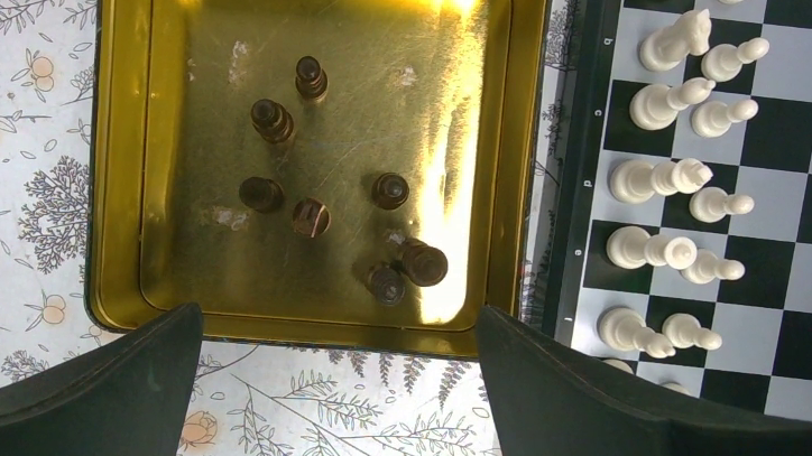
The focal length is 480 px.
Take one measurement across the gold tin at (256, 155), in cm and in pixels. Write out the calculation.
Physical size ~ 16.6 cm
Opposite edges: (95, 147), (529, 170)
Apparent size = sqrt((529 - 95)**2 + (170 - 147)**2) = 435 px
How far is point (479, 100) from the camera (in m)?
0.227
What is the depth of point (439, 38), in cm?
22.5
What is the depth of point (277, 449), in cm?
24.3
